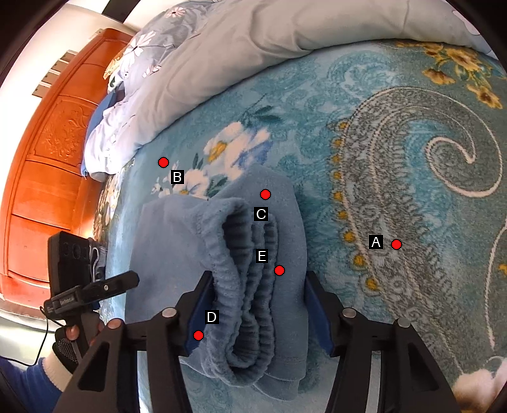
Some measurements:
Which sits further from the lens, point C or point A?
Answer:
point C
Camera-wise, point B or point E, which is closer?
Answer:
point E
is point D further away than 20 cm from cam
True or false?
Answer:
false
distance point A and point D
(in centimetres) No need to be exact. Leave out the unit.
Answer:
12
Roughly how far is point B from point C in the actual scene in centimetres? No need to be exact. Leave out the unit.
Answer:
26
